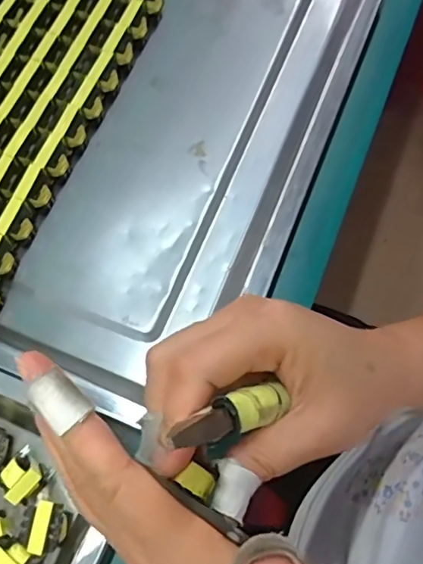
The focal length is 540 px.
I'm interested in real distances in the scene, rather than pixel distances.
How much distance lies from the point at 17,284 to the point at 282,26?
0.866 feet

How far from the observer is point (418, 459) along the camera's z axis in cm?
38.5

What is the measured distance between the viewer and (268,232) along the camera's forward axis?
315 mm

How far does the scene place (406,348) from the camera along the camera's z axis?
0.246 meters

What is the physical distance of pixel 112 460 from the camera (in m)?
0.170

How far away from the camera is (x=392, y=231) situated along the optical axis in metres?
1.275

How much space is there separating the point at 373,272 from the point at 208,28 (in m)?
0.972

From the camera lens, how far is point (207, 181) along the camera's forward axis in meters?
0.349

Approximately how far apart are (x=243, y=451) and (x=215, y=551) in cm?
4.1

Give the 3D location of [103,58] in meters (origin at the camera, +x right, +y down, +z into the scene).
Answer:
(-0.073, -0.148, 0.356)

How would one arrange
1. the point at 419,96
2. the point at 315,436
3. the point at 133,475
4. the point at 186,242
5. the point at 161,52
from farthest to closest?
the point at 419,96 > the point at 161,52 > the point at 186,242 > the point at 315,436 > the point at 133,475

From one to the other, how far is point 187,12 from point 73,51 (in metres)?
0.095

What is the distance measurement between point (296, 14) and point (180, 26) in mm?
86

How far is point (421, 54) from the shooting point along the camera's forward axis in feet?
4.087

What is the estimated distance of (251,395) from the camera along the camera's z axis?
0.671 feet

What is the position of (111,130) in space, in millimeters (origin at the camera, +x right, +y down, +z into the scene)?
(-70, -103, 365)

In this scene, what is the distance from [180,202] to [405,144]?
1113 mm

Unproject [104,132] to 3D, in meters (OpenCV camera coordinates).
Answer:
(-0.075, -0.102, 0.363)

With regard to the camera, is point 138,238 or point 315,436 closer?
point 315,436

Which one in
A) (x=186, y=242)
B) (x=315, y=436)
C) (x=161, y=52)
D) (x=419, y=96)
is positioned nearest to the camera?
(x=315, y=436)

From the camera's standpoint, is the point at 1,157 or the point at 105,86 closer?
the point at 1,157

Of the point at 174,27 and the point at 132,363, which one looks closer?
the point at 132,363

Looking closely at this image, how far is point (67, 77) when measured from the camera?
0.353 meters
